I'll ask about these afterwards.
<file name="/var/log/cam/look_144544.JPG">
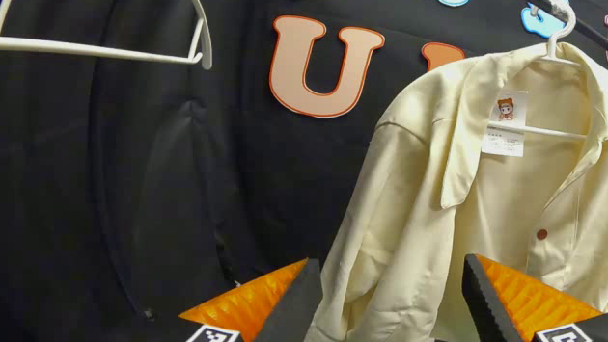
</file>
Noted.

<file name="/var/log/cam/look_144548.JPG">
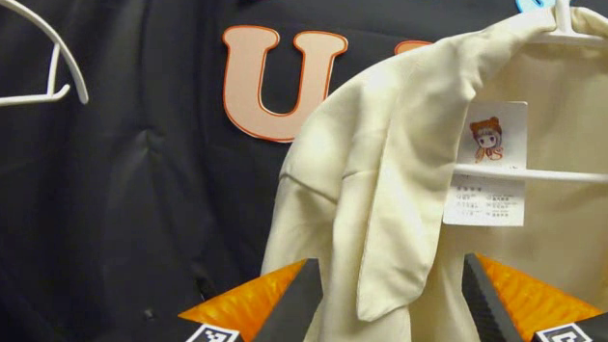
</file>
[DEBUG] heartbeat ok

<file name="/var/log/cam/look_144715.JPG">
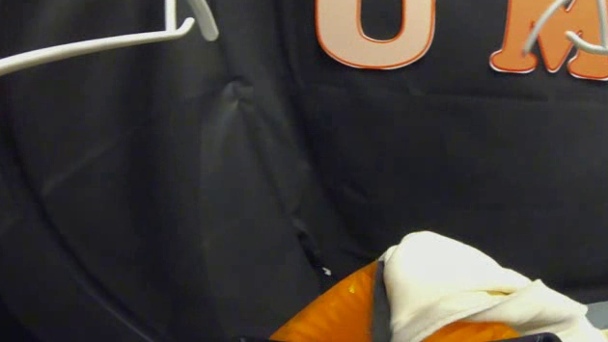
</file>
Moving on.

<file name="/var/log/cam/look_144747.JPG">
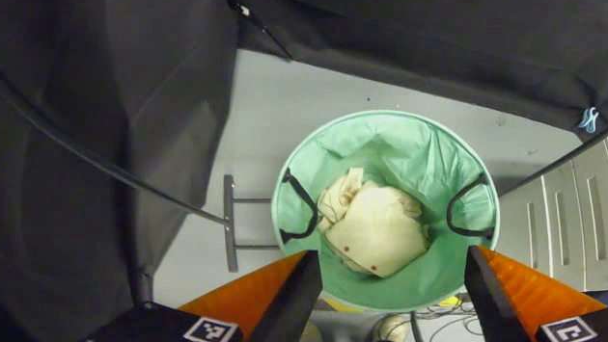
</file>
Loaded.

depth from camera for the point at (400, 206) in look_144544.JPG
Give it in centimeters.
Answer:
37.3 centimeters.
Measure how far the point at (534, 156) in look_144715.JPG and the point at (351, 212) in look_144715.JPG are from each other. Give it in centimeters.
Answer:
55.9 centimeters.
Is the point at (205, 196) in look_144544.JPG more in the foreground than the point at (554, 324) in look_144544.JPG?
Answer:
No.
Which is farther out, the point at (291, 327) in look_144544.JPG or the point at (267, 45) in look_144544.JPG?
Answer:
The point at (267, 45) in look_144544.JPG.
